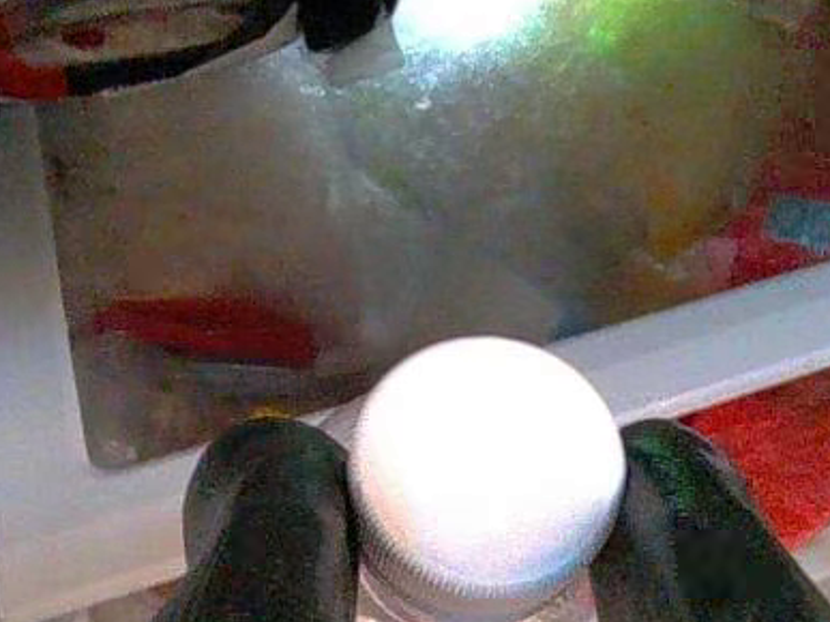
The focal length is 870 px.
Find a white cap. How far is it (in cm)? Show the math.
Pixel: (483, 449)
Edge pixels: (356, 502), (625, 463)
Apparent size = √((625 − 356)² + (502 − 463)²) = 272 px
True size ≈ 2.8 cm
Distance from the camera = focal length × true size ÷ apparent size = 870 × 2.8 ÷ 272 = 9.0 cm
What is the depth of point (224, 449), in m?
0.092
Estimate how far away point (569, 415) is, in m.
0.091
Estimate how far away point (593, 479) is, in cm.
8.8
